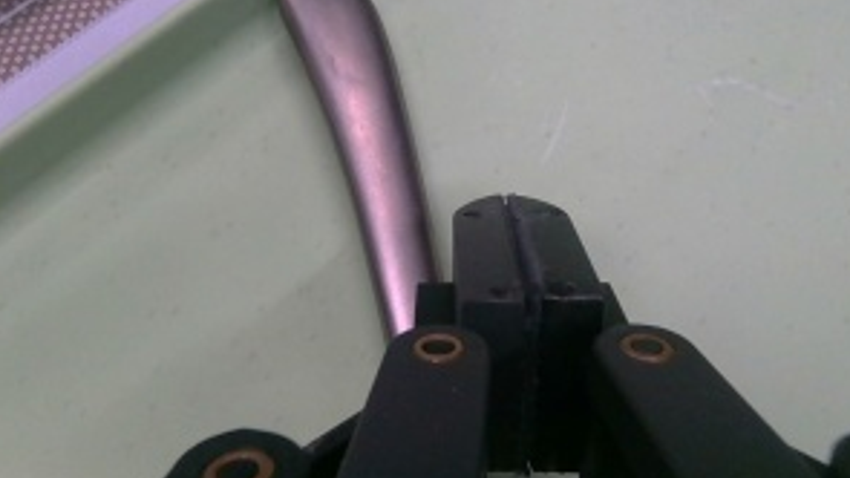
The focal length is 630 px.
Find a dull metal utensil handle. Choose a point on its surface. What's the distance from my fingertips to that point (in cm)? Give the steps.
Where the fingertips would meet: at (496, 253), depth ≈ 11.2 cm
Dull metal utensil handle: at (364, 113), depth ≈ 11.6 cm
Forward = object depth − fingertip depth = 11.6 − 11.2 = 0.4 cm
Right of the fingertips ≈ -2.4 cm
Down from the fingertips ≈ -2.6 cm
Total distance = √(forward² + right² + down²) = √(0.4² + (-2.4)² + (-2.6)²) = 3.6 cm
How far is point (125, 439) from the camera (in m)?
0.101
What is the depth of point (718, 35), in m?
0.134
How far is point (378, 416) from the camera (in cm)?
6.0
